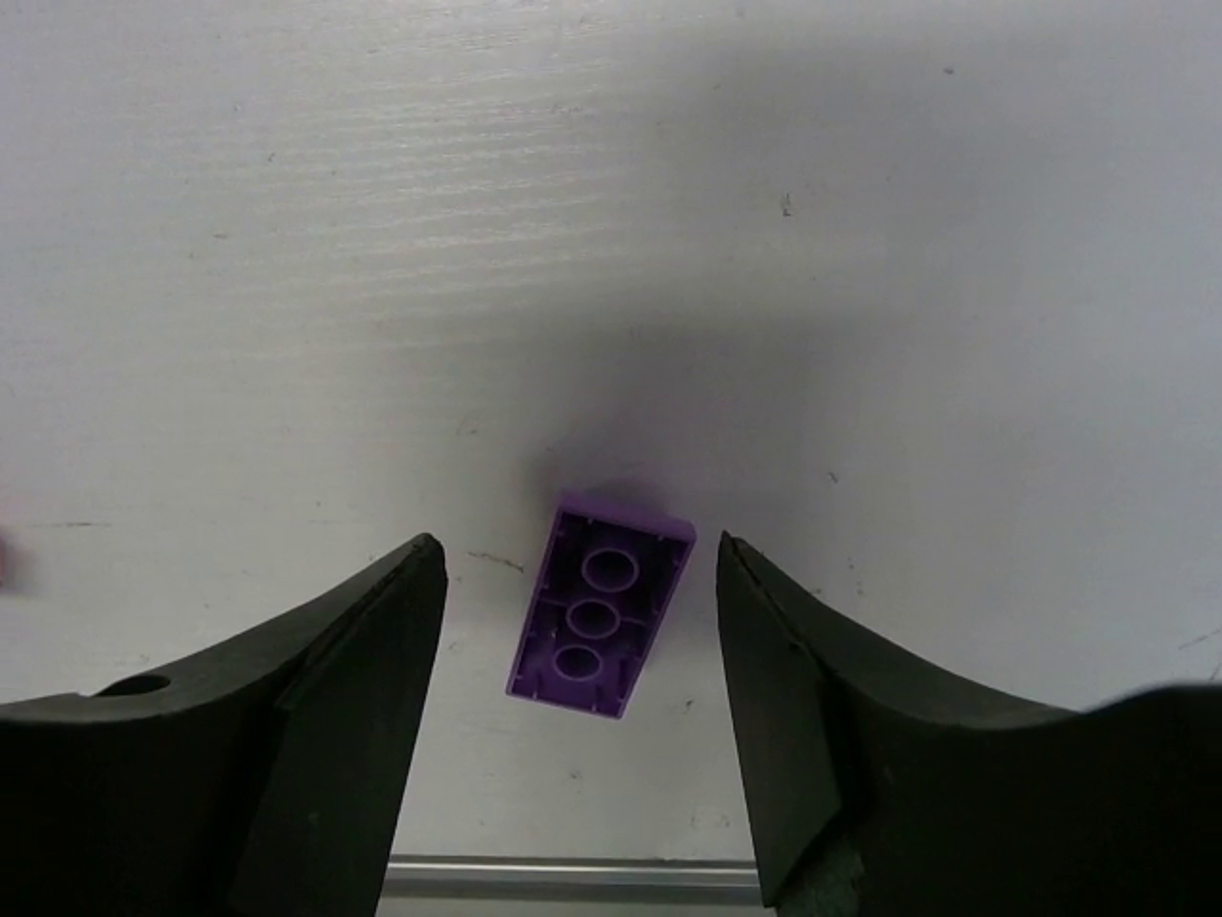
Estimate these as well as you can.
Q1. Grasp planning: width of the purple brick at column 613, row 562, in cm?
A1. Approx. 3.1 centimeters

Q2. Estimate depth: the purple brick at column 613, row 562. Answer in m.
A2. Approx. 0.176 meters

